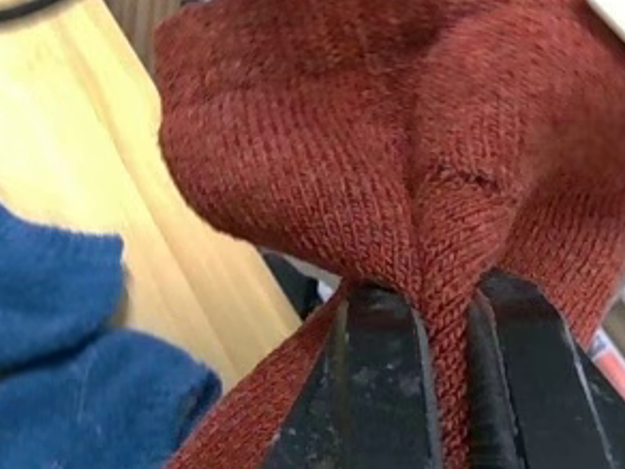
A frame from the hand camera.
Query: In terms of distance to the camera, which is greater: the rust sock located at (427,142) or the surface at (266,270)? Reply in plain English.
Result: The surface at (266,270) is deeper.
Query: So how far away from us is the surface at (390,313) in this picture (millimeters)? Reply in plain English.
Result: It's 87 mm away.
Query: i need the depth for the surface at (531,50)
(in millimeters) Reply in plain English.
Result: Depth: 97 mm.
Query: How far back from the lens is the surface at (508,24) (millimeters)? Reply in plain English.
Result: About 98 mm.
